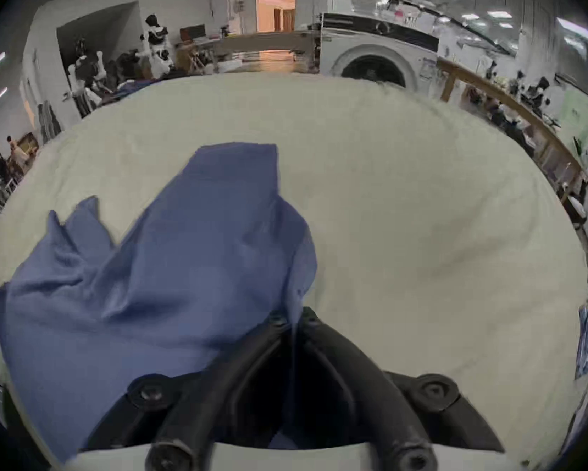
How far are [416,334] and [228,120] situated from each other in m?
0.360

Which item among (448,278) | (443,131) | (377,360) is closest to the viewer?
(377,360)

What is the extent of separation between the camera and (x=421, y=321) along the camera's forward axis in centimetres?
11.7

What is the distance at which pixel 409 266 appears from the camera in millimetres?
141

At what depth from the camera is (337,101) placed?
335 mm

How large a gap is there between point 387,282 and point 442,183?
161mm

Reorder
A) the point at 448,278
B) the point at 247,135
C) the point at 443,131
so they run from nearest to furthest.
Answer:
the point at 448,278 < the point at 247,135 < the point at 443,131

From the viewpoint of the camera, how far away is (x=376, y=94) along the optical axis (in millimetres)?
386

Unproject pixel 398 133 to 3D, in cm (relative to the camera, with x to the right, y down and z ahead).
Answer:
(16.7, -15.8, 26.3)

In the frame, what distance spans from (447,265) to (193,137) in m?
0.348

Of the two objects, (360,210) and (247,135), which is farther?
(247,135)

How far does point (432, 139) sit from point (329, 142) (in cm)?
19.9

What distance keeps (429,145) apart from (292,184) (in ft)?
0.752

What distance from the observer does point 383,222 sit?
16.6 cm

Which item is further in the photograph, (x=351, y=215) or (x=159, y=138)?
(x=159, y=138)

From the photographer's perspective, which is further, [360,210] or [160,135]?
[160,135]

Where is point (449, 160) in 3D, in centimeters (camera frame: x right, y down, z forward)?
(23.5, -10.8, 23.0)

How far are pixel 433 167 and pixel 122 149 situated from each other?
0.504m

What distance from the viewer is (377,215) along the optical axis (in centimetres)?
17.0

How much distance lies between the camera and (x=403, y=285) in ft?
0.437

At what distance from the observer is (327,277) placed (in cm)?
15.1

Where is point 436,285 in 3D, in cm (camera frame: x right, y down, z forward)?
(11.2, 4.1, 13.1)

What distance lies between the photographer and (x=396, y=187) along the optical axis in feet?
0.623
